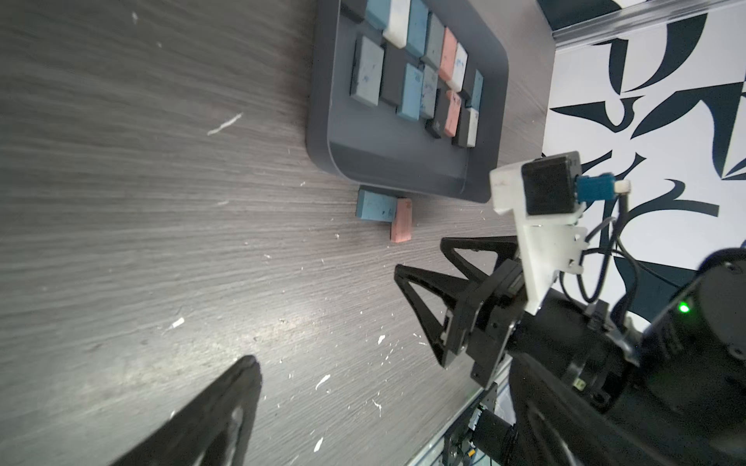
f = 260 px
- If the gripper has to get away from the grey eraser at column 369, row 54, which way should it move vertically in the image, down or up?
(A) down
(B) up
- (A) down
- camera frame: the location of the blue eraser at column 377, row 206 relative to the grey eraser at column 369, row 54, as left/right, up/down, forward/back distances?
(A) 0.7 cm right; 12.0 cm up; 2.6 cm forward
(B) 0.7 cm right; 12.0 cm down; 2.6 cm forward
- (B) 0.7 cm right; 12.0 cm down; 2.6 cm forward
